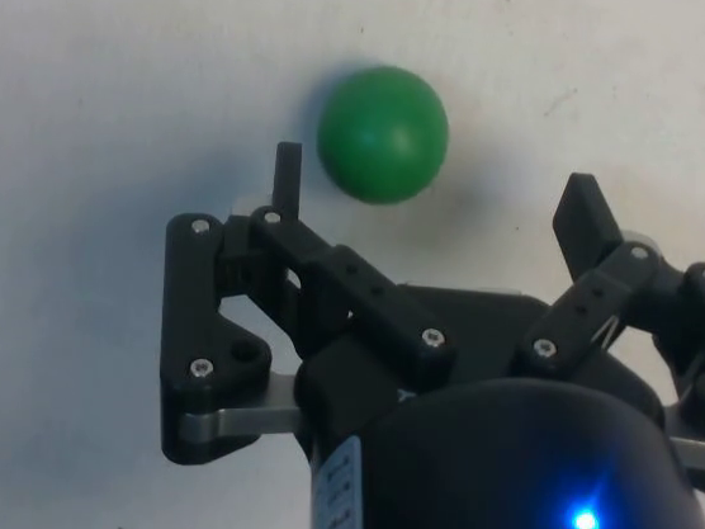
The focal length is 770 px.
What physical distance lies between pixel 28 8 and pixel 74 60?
0.020m

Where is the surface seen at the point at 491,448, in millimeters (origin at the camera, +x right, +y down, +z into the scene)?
(20, 26, 110)

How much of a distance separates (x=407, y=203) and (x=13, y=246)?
15.0cm

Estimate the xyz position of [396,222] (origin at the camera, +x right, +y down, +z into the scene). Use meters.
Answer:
(0.017, -0.016, 0.295)

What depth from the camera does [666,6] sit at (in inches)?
9.96

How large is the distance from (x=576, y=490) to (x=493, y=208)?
197 millimetres

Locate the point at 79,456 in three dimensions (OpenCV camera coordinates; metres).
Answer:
(-0.129, 0.090, 0.362)

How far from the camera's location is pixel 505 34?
255mm

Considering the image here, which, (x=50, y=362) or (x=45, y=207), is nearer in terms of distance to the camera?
(x=45, y=207)

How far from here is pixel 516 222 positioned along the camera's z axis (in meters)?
0.298

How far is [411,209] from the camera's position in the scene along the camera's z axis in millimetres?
292

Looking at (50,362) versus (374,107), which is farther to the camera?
(50,362)

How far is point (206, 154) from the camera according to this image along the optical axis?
0.898 feet

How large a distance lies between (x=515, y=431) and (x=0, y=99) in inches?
8.57

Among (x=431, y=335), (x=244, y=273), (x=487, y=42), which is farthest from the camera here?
(x=487, y=42)

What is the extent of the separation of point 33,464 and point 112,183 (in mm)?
164

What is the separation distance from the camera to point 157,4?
0.798ft

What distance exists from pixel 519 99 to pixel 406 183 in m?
0.058

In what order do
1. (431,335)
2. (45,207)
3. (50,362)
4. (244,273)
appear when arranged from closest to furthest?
(431,335) < (244,273) < (45,207) < (50,362)

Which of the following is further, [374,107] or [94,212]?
[94,212]

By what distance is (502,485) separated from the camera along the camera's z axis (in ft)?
0.344

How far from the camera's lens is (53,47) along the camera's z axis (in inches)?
9.81

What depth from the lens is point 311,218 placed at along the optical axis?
29.2cm
